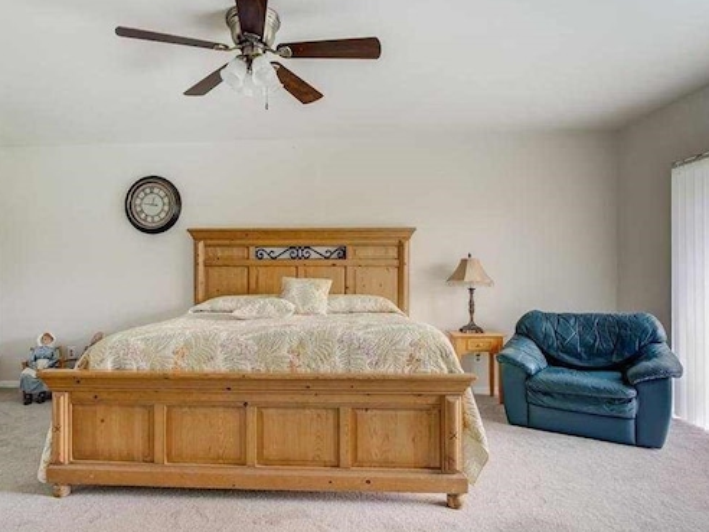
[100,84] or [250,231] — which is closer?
[100,84]

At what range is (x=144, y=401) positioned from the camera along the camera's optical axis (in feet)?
7.07

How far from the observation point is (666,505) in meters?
2.28

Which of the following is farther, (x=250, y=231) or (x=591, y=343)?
(x=250, y=231)

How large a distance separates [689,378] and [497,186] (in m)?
2.22

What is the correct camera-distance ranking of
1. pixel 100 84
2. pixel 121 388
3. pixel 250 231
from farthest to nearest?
pixel 250 231 → pixel 100 84 → pixel 121 388

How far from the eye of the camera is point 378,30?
8.02 feet

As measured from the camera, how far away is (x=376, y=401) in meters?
2.21

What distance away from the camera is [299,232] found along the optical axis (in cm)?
425

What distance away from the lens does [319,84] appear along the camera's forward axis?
3.09 m

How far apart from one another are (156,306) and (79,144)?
1866 millimetres

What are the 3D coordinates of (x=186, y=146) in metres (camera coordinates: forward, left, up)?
(4.33, 1.75, 1.24)

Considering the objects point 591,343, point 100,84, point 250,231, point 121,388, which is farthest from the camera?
point 250,231

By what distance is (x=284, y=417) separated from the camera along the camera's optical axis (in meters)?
2.19

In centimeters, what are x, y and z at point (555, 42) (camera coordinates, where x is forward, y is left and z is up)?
(268, -115, 130)

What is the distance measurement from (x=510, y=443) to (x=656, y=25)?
264cm

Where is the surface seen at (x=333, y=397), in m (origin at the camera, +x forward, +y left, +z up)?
(2.19, 0.11, -0.68)

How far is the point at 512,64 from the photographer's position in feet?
9.56

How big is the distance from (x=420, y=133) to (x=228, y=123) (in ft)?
5.99

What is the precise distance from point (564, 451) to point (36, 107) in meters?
4.68

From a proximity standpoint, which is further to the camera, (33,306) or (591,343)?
(33,306)

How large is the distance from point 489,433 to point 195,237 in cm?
318

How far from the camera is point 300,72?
2.88 metres
